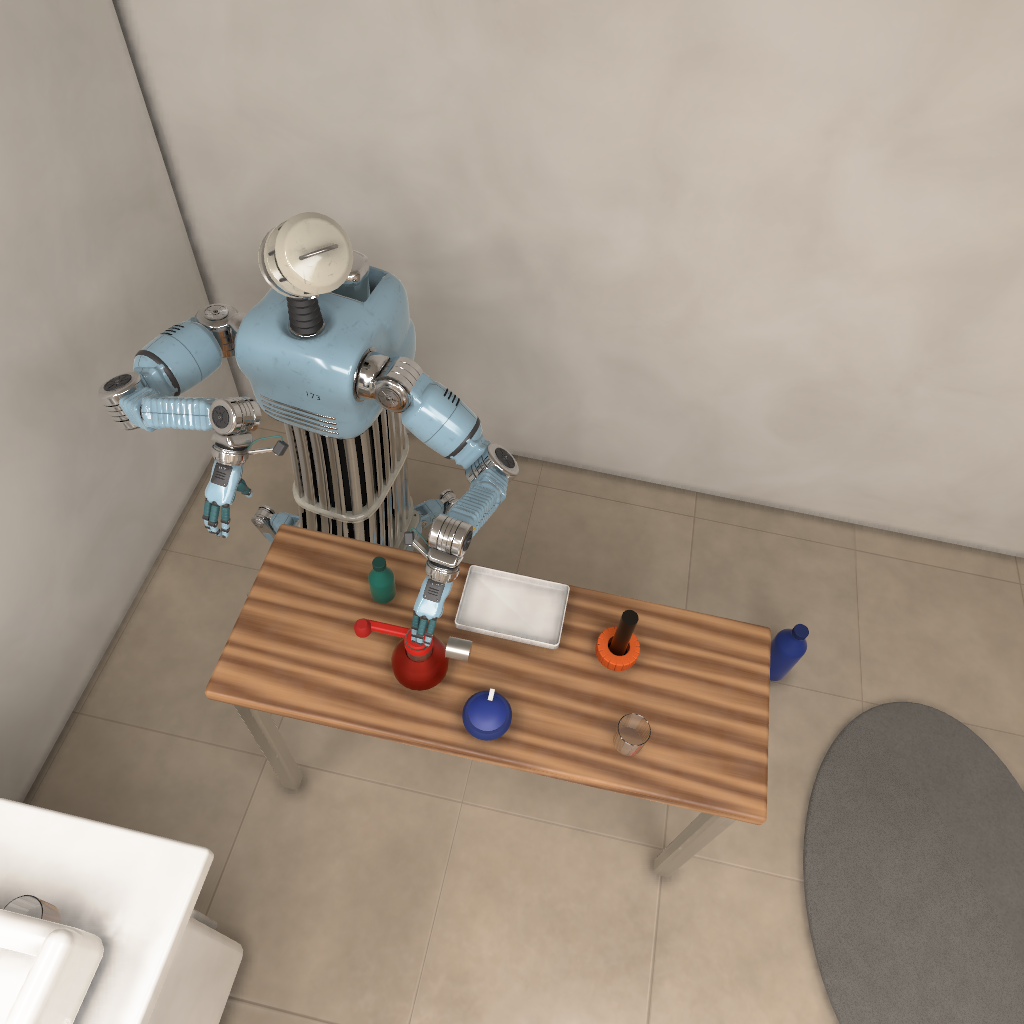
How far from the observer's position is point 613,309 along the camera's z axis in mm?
2428

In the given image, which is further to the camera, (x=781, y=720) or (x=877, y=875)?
(x=781, y=720)

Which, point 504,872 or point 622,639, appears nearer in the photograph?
point 622,639

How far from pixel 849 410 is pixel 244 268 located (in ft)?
6.62

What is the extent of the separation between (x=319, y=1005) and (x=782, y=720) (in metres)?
1.57

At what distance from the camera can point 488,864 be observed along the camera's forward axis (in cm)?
225.1

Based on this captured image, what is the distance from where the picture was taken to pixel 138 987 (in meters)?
1.34

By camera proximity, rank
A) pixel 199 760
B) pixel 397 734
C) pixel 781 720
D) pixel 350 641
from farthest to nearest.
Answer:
1. pixel 781 720
2. pixel 199 760
3. pixel 350 641
4. pixel 397 734

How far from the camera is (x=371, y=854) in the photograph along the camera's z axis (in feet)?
7.37

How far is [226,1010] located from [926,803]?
2.05 m

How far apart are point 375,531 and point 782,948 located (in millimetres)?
1605

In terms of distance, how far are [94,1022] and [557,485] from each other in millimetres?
2140

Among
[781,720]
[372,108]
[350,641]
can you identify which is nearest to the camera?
[350,641]

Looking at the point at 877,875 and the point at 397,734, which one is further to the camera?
the point at 877,875

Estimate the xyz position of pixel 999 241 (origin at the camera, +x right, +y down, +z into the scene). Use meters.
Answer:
(1.230, -0.683, 2.006)

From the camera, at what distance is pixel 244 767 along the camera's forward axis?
2.36 meters

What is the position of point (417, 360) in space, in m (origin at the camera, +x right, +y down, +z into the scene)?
(-0.331, -0.531, 2.784)

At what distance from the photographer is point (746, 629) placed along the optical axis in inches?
72.75

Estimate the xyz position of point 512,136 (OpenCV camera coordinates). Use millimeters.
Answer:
(1, -967, 2047)

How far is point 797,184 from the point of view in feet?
6.54

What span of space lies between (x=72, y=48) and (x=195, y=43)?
297mm

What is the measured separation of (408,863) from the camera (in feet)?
7.35

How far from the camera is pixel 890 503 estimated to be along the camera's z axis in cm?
287.7
